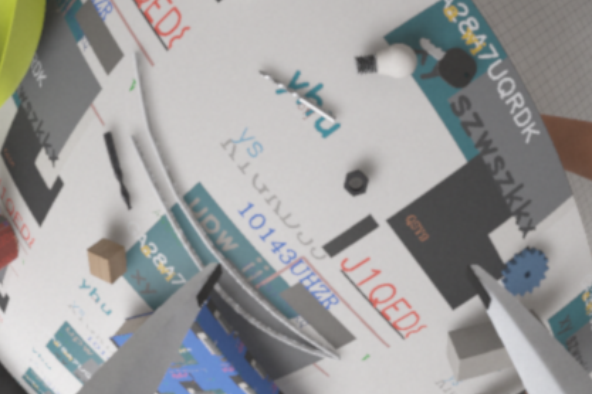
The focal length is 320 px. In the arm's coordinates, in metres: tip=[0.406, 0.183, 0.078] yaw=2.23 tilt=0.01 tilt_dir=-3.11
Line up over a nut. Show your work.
Nut: at (359, 189)
Going straight down, the gripper lands at: (343, 196)
Error right in the picture ≈ 0.011 m
Error up in the picture ≈ 0.007 m
Picture right, in the arm's axes = (cos(yaw), sin(yaw)) = (cos(2.23), sin(2.23)) = (-0.612, 0.790)
Picture up, in the arm's axes = (-sin(yaw), cos(yaw)) = (-0.790, -0.612)
Move = error right × picture right + error up × picture up = 0.011 × (-0.612, 0.790) + 0.007 × (-0.790, -0.612) = (-0.012, 0.004) m
Goal = tip + move = (0.406, 0.183) + (-0.012, 0.004) = (0.394, 0.187) m
Length of the move = √((-0.012)² + 0.004²) = 0.013 m
Lined up to begin with (within 0.02 m)? 0.013 < 0.02, so yes
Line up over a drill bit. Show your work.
Drill bit: at (301, 98)
Going straight down, the gripper lands at: (343, 196)
Error right in the picture ≈ -0.030 m
Error up in the picture ≈ 0.070 m
Picture right, in the arm's axes = (cos(yaw), sin(yaw)) = (cos(2.23), sin(2.23)) = (-0.612, 0.790)
Picture up, in the arm's axes = (-sin(yaw), cos(yaw)) = (-0.790, -0.612)
Move = error right × picture right + error up × picture up = -0.030 × (-0.612, 0.790) + 0.070 × (-0.790, -0.612) = (-0.037, -0.067) m
Goal = tip + move = (0.406, 0.183) + (-0.037, -0.067) = (0.369, 0.116) m
Length of the move = √((-0.037)² + (-0.067)²) = 0.077 m
Lined up to begin with (within 0.02 m)? 0.077 ≥ 0.02, so no
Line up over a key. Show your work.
Key: at (452, 64)
Going straight down, the gripper lands at: (343, 196)
Error right in the picture ≈ 0.074 m
Error up in the picture ≈ 0.097 m
Picture right, in the arm's axes = (cos(yaw), sin(yaw)) = (cos(2.23), sin(2.23)) = (-0.612, 0.790)
Picture up, in the arm's axes = (-sin(yaw), cos(yaw)) = (-0.790, -0.612)
Move = error right × picture right + error up × picture up = 0.074 × (-0.612, 0.790) + 0.097 × (-0.790, -0.612) = (-0.122, -0.001) m
Goal = tip + move = (0.406, 0.183) + (-0.122, -0.001) = (0.284, 0.182) m
Length of the move = √((-0.122)² + (-0.001)²) = 0.122 m
Lined up to begin with (within 0.02 m)? 0.122 ≥ 0.02, so no
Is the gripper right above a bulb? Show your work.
Bulb: at (388, 61)
Going straight down, the gripper lands at: (343, 196)
Error right in the picture ≈ 0.026 m
Error up in the picture ≈ 0.094 m
Picture right, in the arm's axes = (cos(yaw), sin(yaw)) = (cos(2.23), sin(2.23)) = (-0.612, 0.790)
Picture up, in the arm's axes = (-sin(yaw), cos(yaw)) = (-0.790, -0.612)
Move = error right × picture right + error up × picture up = 0.026 × (-0.612, 0.790) + 0.094 × (-0.790, -0.612) = (-0.090, -0.037) m
Goal = tip + move = (0.406, 0.183) + (-0.090, -0.037) = (0.316, 0.146) m
Length of the move = √((-0.090)² + (-0.037)²) = 0.097 m
Lined up (within 0.02 m)? 0.097 ≥ 0.02, so no
